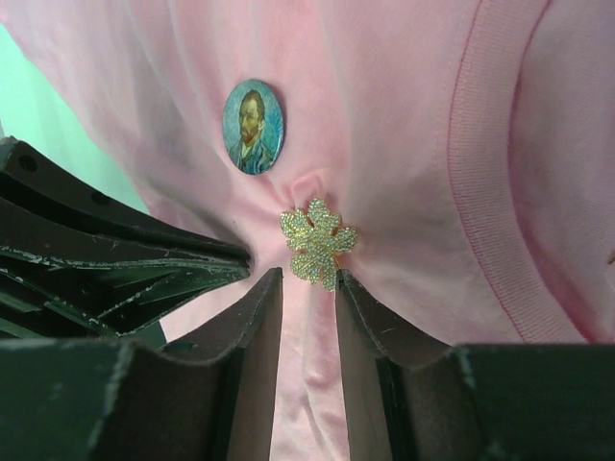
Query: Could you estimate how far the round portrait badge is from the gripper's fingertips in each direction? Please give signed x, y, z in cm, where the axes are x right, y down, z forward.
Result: [-2.7, -7.0, 3.0]
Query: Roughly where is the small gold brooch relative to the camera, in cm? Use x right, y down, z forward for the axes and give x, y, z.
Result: [0.3, 0.2, 17.0]
